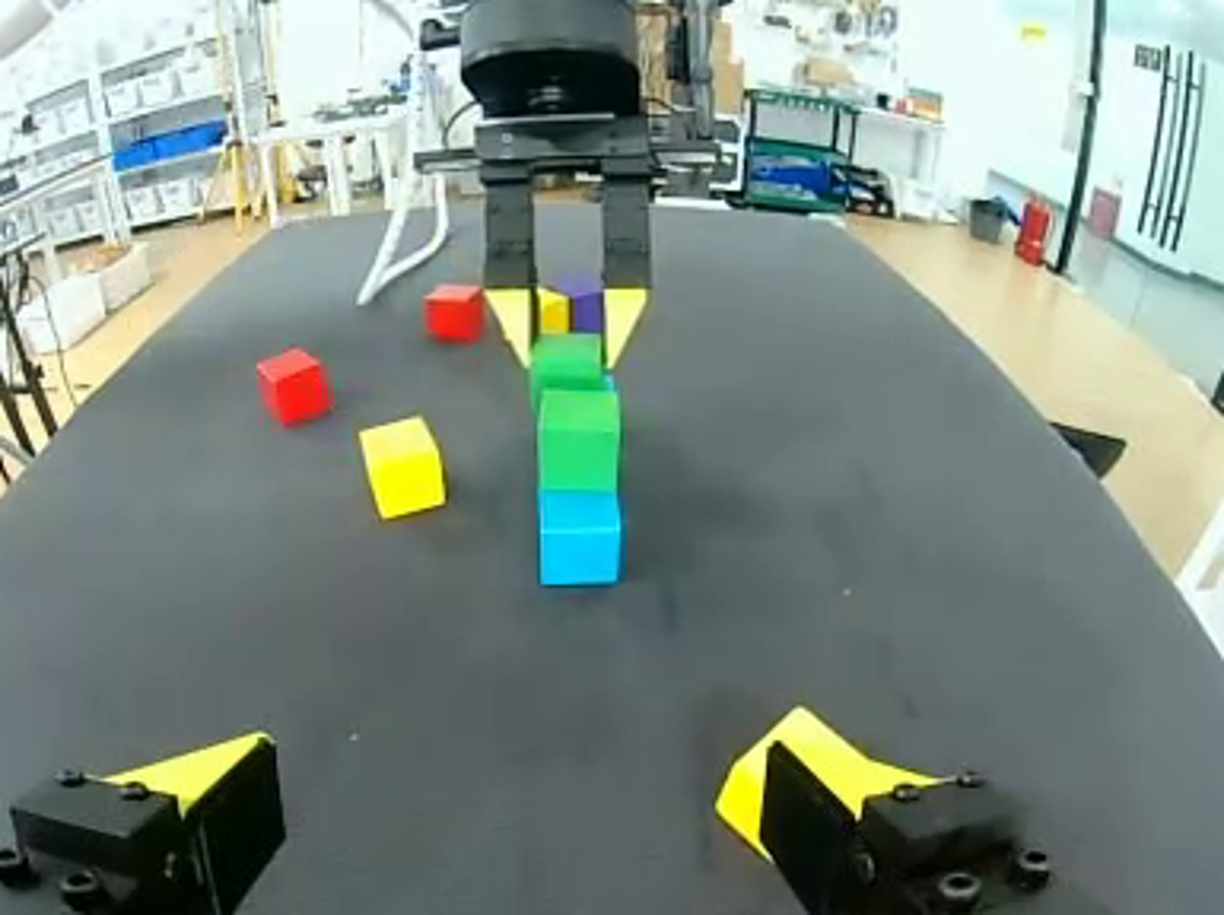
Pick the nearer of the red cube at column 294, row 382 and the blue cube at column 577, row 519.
the blue cube
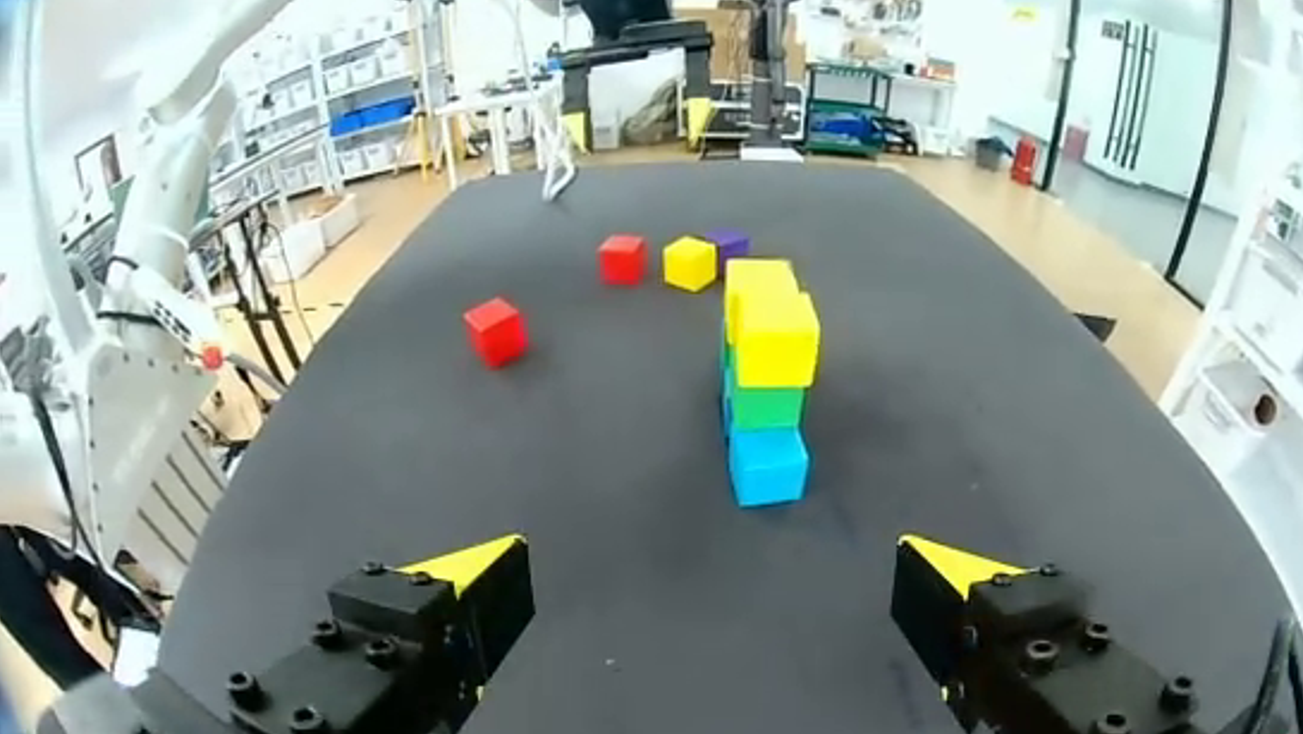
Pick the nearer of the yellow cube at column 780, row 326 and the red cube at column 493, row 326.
the yellow cube
